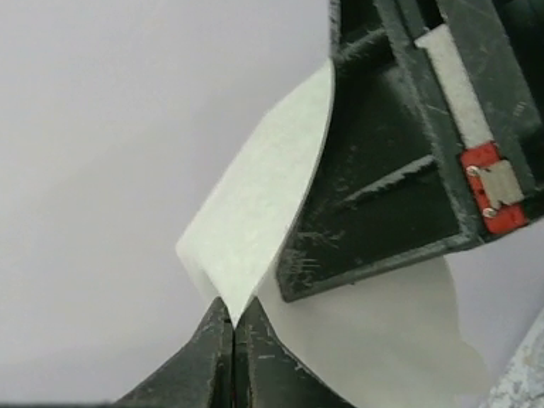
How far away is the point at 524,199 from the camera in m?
0.13

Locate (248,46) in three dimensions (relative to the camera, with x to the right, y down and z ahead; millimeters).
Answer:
(-28, -179, 642)

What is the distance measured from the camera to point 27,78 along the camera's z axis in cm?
61.1

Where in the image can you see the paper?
(261, 191)

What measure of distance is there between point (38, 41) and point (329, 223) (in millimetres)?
546

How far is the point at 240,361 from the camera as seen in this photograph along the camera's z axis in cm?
9.8

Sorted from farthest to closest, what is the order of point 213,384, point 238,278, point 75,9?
1. point 75,9
2. point 238,278
3. point 213,384

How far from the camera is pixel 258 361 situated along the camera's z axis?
96 millimetres

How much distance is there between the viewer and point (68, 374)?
651 mm

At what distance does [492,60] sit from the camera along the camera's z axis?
0.12 m

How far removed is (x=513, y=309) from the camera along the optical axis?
0.72m

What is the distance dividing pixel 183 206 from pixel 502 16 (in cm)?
54.8

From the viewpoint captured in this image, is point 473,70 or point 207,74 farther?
point 207,74

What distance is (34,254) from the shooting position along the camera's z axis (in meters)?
0.63

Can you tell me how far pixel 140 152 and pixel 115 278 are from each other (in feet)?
0.50

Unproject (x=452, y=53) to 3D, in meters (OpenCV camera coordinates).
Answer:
(0.042, -0.035, 0.132)

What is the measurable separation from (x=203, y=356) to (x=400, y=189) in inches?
3.42

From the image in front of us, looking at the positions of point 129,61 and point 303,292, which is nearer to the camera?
point 303,292
